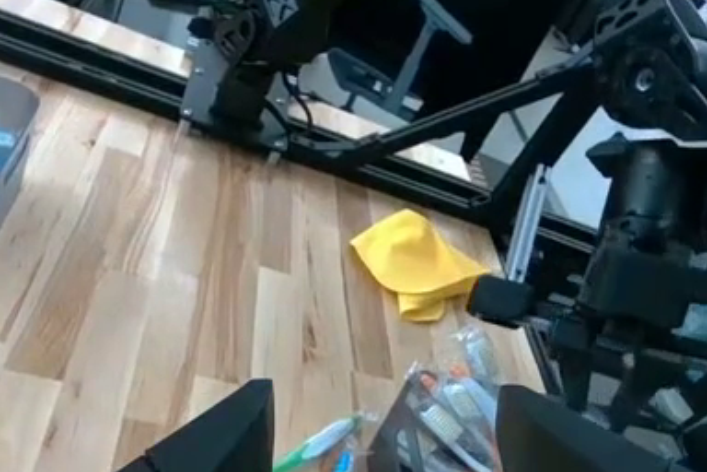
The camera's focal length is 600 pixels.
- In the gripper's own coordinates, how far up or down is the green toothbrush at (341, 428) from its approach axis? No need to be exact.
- 0.19 meters down.
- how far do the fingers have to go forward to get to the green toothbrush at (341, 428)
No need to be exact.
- 0.32 meters.
